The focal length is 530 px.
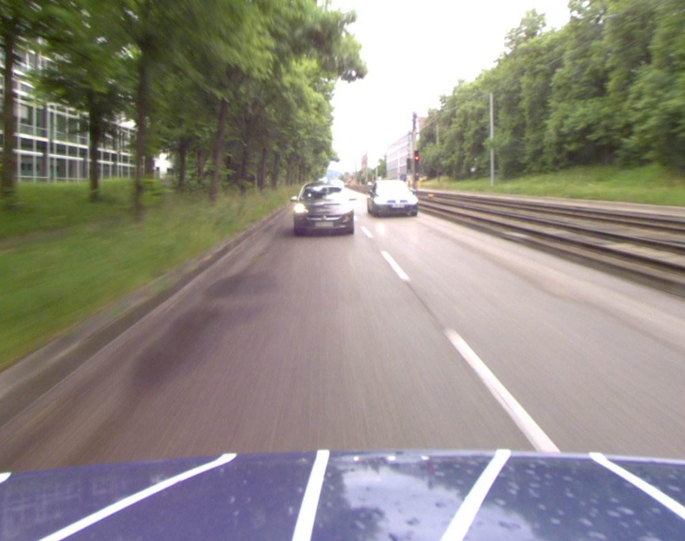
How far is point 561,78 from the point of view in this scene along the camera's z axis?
44.6m

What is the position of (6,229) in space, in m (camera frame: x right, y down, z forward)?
(-8.72, -1.06, 13.47)

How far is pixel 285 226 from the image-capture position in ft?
62.4

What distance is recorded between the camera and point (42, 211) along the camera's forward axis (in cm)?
1738

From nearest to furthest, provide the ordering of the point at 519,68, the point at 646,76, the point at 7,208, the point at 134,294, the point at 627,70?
the point at 134,294
the point at 7,208
the point at 646,76
the point at 627,70
the point at 519,68

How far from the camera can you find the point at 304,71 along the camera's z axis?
22174 mm

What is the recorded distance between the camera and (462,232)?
51.6 ft

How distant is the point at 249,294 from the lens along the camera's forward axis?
26.5 ft

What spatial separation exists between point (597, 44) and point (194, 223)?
1646 inches

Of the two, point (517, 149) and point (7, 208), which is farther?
point (517, 149)

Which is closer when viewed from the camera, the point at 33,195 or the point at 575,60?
the point at 33,195

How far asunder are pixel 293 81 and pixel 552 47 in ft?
130

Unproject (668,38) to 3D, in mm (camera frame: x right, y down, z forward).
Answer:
(20190, -14325, 31917)

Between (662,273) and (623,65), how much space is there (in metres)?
35.7

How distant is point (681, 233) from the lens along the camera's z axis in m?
13.5

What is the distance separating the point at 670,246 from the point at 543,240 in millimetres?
2604

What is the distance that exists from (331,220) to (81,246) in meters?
7.51

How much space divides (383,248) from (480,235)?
3.63 metres

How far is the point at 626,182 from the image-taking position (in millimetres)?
36751

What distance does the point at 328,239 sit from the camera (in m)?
14.5

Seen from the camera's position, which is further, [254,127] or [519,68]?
[519,68]

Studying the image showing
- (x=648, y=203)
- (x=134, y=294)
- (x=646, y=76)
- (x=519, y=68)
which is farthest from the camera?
(x=519, y=68)

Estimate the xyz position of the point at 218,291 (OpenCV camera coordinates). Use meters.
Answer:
(-1.95, 0.31, 8.35)
